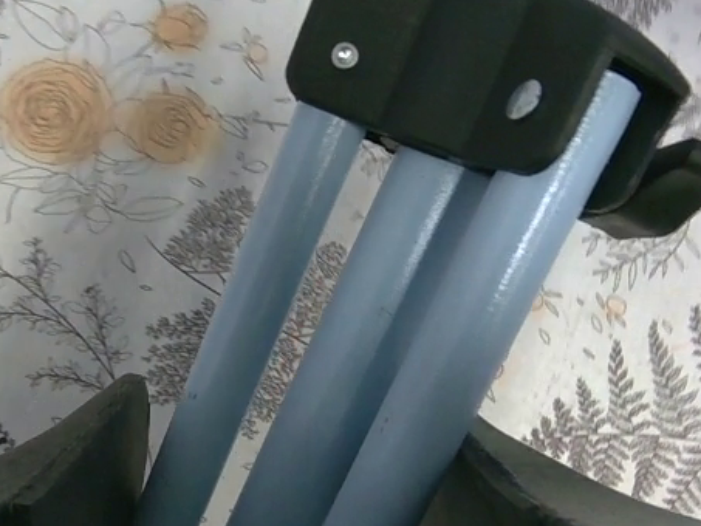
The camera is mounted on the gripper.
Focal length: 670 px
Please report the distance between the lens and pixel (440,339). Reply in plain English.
The camera is separated from pixel (440,339) by 10.1 cm.
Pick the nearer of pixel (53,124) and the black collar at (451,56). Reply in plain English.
In this photo, of pixel (53,124) and the black collar at (451,56), the one closer to the camera is the black collar at (451,56).
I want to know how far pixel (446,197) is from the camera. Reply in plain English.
The camera sees pixel (446,197) at a depth of 10.9 cm.
